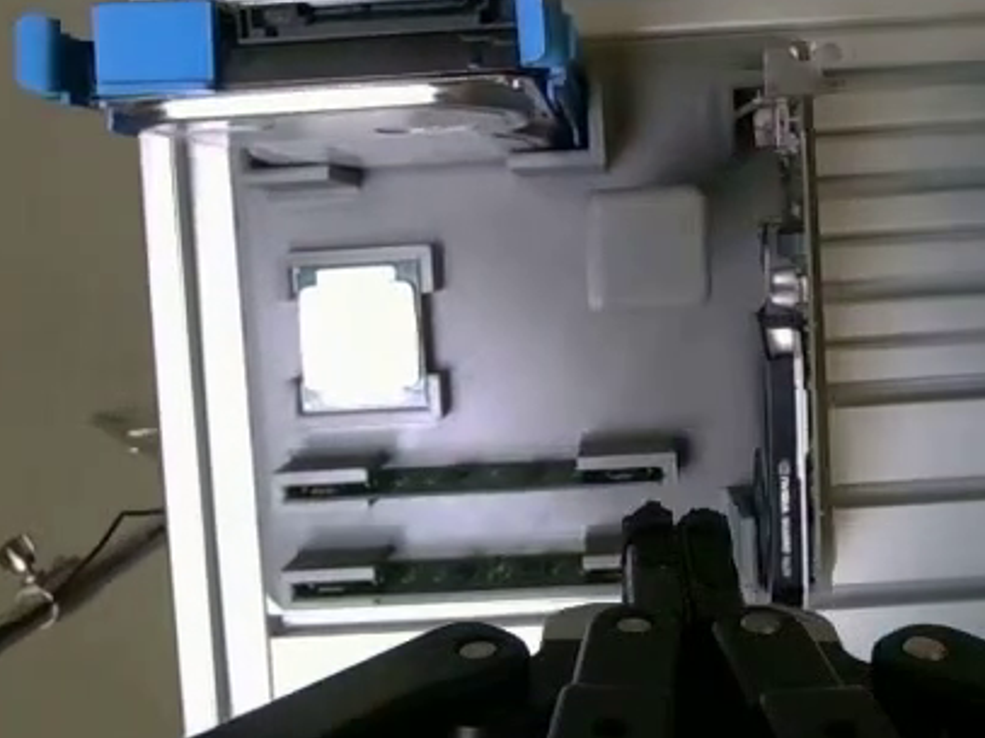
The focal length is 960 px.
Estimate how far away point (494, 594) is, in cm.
35.4
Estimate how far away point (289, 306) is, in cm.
35.6
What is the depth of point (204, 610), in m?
0.37
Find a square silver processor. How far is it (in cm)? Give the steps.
Position in the image: (356, 296)
Edge pixels: (361, 250), (371, 422)
Size in the image = sqrt((371 - 361)^2 + (422 - 250)^2) = 172 px
Physical size ≈ 6.3 cm
Depth = focal length * physical size / size in the image = 960 * 6.3 / 172 = 35.2 cm
